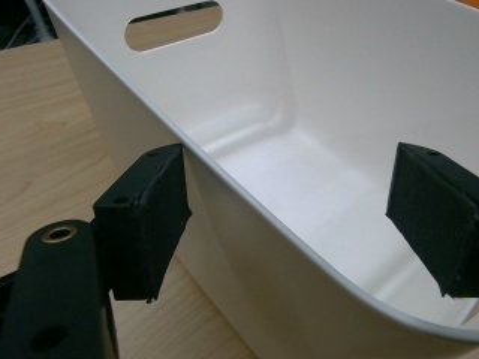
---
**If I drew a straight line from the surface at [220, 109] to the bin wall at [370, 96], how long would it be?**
0.135 meters

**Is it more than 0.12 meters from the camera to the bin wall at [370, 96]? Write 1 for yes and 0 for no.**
1

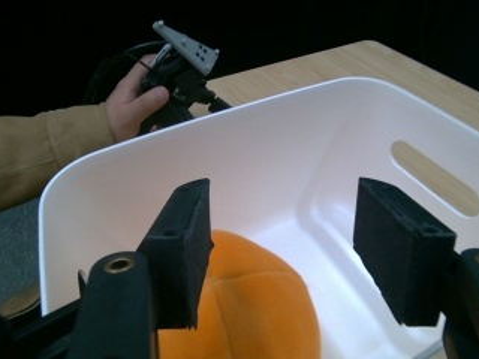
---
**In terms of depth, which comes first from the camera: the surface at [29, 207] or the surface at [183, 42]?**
the surface at [183, 42]

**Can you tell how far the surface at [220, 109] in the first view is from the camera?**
0.309 meters

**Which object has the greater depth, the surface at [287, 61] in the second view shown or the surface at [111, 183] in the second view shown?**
the surface at [287, 61] in the second view shown

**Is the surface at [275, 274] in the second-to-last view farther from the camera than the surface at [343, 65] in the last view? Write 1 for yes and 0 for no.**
0

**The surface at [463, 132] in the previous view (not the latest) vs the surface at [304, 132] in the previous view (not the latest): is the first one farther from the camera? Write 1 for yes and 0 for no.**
0

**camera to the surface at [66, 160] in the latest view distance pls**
0.346 meters

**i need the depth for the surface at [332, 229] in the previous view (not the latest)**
0.240 meters

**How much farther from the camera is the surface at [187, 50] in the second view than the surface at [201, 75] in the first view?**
0.052 meters

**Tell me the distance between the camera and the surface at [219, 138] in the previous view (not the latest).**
0.299 meters

